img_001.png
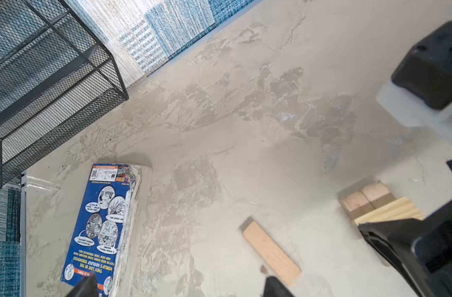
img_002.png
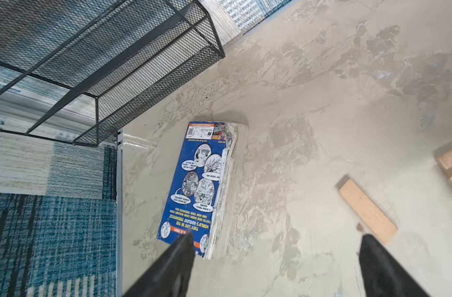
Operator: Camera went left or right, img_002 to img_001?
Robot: Right.
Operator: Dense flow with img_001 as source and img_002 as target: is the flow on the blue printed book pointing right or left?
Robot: Right.
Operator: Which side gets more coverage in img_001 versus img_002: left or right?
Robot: Right.
